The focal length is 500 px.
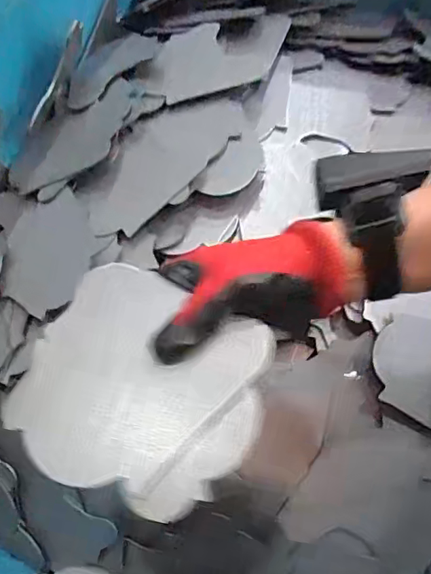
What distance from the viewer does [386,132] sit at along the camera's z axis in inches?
27.92

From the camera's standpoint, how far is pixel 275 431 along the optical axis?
53.8cm

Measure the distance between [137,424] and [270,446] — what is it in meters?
0.276

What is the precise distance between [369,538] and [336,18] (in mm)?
691

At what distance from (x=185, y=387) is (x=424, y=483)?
36.4cm

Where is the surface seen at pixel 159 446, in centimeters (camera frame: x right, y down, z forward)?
(-3.4, 9.6, 28.5)

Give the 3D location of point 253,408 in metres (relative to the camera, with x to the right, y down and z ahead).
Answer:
(0.022, 0.073, 0.294)

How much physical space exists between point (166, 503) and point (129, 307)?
0.127 metres

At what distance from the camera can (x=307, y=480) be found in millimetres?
520

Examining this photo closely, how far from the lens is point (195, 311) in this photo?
0.301 meters

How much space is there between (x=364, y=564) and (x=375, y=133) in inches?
20.06

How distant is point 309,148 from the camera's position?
67.4 centimetres

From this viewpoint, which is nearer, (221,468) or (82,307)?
(221,468)

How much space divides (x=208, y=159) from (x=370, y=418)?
0.343 metres

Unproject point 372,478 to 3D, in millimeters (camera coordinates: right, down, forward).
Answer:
(163, 205, 526)

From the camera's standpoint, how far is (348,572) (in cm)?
47.9

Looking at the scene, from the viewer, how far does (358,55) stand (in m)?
0.784

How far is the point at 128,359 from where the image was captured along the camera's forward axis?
312 millimetres

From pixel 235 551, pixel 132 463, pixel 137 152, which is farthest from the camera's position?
pixel 137 152

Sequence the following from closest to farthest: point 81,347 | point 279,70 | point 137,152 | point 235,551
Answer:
1. point 81,347
2. point 235,551
3. point 137,152
4. point 279,70

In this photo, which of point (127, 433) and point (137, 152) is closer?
point (127, 433)

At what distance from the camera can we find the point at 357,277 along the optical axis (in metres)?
0.336

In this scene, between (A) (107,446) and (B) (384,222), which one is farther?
(B) (384,222)
